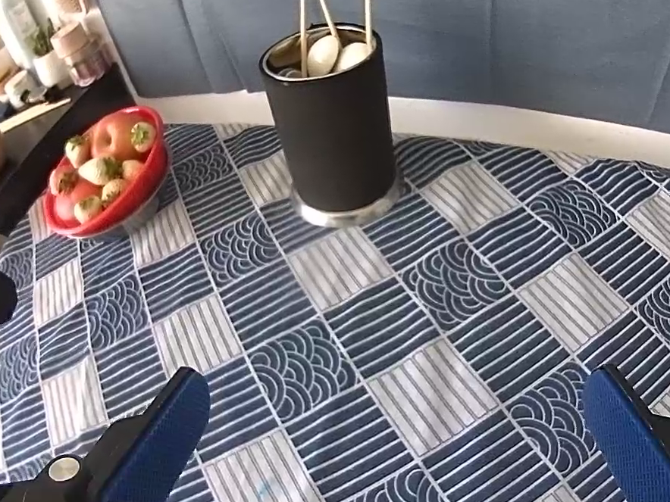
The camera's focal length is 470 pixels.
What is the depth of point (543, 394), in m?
0.33
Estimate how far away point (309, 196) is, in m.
0.44
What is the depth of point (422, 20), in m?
0.47
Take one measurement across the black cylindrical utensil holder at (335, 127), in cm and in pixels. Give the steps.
Real size: about 9.9 cm
Opposite edges: (278, 135), (390, 120)
Apparent size = sqrt((390 - 278)^2 + (135 - 120)^2) = 113 px
